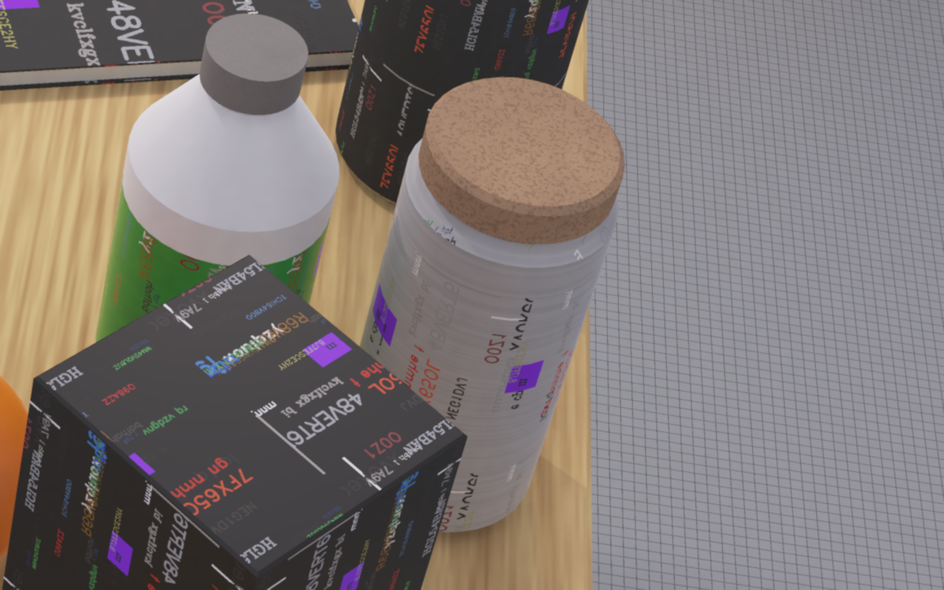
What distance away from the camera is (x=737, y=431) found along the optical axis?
230.0cm

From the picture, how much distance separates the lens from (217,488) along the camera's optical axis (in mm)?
644

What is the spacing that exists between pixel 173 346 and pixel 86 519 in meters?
0.04

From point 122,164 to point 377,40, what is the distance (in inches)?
3.99

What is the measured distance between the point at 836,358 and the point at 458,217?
159.6cm

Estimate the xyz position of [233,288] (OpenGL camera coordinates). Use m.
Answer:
(-0.057, 0.002, -0.690)

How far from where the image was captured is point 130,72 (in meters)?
1.03

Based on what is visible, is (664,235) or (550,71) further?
(664,235)

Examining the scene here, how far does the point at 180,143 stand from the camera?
843mm

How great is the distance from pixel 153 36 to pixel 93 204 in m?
0.08

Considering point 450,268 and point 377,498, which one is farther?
point 450,268

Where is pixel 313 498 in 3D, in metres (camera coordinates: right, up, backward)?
(-0.036, -0.046, -0.648)

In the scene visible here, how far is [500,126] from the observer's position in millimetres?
833

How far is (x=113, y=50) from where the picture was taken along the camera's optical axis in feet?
3.37

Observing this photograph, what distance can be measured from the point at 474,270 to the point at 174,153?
0.10m

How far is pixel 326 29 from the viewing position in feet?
3.48

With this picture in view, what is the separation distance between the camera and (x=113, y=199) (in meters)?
0.99

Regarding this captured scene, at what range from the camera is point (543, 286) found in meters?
0.83

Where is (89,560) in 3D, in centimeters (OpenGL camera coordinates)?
(-8.9, -6.2, -67.5)

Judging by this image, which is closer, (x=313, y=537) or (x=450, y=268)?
(x=313, y=537)

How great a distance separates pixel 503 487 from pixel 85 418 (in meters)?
0.27

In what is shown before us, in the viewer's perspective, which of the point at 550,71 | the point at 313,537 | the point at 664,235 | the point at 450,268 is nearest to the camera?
the point at 313,537

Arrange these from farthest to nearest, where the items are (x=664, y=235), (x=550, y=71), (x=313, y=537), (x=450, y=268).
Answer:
(x=664, y=235)
(x=550, y=71)
(x=450, y=268)
(x=313, y=537)
